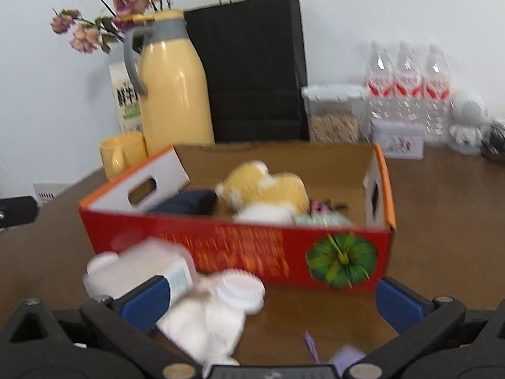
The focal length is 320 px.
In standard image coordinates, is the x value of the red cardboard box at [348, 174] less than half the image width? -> no
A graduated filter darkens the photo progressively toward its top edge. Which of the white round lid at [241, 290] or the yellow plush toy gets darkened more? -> the yellow plush toy
